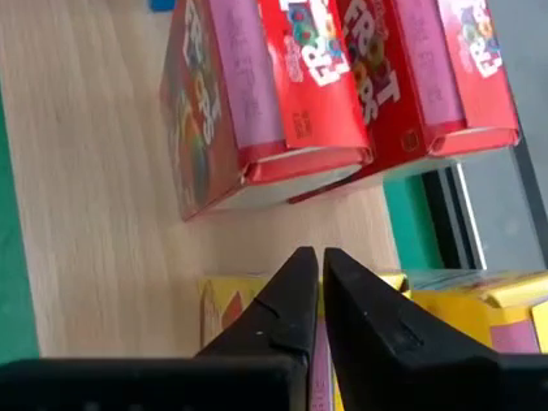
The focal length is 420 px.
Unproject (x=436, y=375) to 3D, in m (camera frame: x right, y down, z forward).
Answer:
(0.018, 0.018, 0.046)

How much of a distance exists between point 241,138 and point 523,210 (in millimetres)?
1634

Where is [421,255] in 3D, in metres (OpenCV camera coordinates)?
(0.110, 0.037, 0.315)

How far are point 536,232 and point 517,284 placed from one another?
1.641m

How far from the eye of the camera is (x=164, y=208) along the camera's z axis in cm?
22.0

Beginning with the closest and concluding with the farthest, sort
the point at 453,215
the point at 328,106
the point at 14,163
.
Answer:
the point at 328,106
the point at 14,163
the point at 453,215

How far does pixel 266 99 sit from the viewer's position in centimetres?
10.9

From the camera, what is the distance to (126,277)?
210 mm

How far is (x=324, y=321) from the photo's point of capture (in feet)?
0.328

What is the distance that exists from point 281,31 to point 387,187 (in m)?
0.220

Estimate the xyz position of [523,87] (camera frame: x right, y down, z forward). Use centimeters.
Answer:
(95.6, -45.0, 157.4)

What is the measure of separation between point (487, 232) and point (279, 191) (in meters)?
1.457

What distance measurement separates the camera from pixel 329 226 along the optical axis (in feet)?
0.811

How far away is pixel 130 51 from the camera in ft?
0.738

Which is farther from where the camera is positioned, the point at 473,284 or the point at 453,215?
the point at 453,215

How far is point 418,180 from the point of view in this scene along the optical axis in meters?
0.324

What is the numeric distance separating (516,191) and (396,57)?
1.571 meters

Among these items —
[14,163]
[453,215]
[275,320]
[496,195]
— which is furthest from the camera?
[496,195]

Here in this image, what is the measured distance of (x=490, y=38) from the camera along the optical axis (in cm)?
13.7

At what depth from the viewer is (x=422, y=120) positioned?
129 millimetres

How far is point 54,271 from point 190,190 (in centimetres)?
8.1

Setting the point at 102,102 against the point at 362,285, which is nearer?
the point at 362,285
